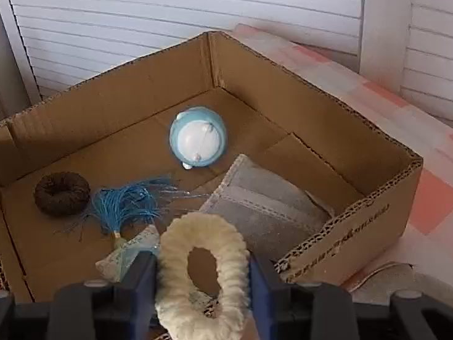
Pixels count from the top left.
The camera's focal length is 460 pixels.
Q1. If the grey pouch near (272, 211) were knocked directly away from the blue round toy, would it slide toward the right or left edge of the picture?
A1. Right.

Q2. In which direction, left or right, would the cardboard box near (104, 131) travel across the frame if it were taken away from the middle?
A2. Left.

Q3. Turn the picture a quarter turn clockwise: would the blue round toy be above or below the grey pouch?
A3. Above.

